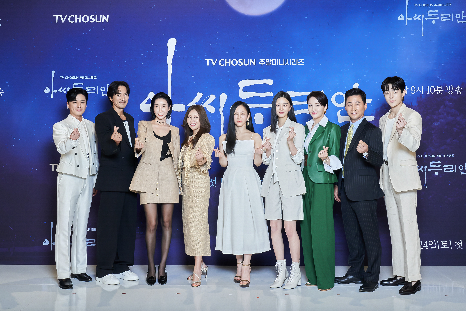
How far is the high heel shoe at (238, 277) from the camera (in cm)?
517.0
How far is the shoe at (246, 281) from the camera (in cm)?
494.8
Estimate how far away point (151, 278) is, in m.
5.035
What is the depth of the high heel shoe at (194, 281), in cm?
495.2
